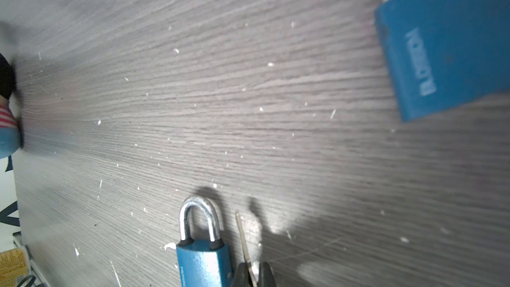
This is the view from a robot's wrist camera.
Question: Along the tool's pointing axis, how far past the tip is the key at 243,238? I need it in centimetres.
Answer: 1.3 centimeters.

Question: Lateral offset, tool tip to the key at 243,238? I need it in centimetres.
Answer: Left by 0.4 centimeters.

